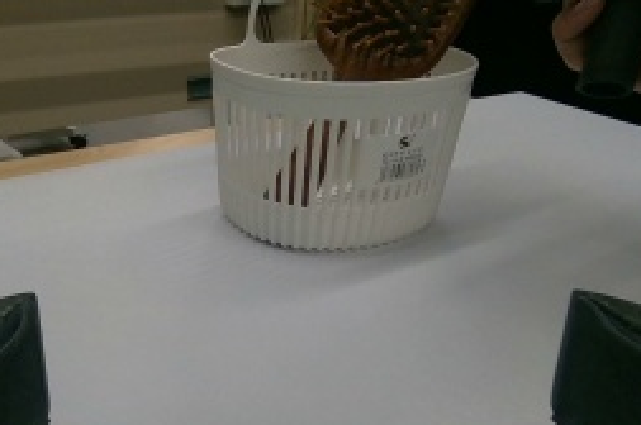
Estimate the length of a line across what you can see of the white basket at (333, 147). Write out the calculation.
Physical size ≈ 14.5 cm
Edges: (214, 89), (444, 176)
Apparent size = sqrt((444 - 214)^2 + (176 - 89)^2) = 246 px
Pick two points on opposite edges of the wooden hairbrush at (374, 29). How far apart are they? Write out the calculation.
Physical size ≈ 7.8 cm
Edges: (317, 29), (459, 29)
Apparent size = 459 - 317 = 142 px
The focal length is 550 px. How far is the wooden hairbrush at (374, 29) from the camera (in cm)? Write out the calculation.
Depth = focal length * physical size / apparent size = 550 * 7.8 / 142 = 30.2 cm
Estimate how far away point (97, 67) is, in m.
1.412
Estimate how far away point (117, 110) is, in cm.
150.2
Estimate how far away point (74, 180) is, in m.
0.423
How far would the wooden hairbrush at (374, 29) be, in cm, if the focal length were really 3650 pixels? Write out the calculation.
Depth = focal length * physical size / apparent size = 3650 * 7.8 / 142 = 200.5 cm
